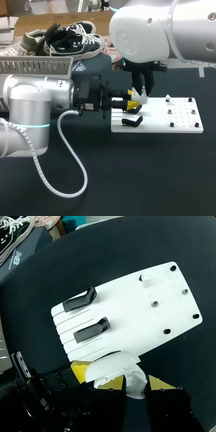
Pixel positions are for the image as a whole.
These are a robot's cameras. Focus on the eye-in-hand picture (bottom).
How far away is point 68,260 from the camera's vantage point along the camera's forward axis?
0.282 metres

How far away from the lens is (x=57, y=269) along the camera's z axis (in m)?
0.281

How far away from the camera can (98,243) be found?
282 mm

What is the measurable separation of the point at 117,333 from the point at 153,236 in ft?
0.868

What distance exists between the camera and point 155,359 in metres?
0.255

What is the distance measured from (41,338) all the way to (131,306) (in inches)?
8.08

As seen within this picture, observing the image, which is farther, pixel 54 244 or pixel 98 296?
pixel 54 244

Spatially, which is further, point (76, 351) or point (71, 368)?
point (76, 351)

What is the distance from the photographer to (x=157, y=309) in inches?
10.07

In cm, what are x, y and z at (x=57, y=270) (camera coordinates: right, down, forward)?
(-12.1, -12.1, 28.1)

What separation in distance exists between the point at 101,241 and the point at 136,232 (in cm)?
9.4

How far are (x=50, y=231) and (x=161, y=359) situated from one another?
0.804 metres

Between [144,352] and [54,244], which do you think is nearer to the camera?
[144,352]

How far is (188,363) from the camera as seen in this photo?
251 millimetres

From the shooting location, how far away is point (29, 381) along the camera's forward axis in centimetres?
11.5

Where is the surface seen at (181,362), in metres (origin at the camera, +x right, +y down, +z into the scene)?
(0.157, 0.086, 0.252)

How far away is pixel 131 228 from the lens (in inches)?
11.16
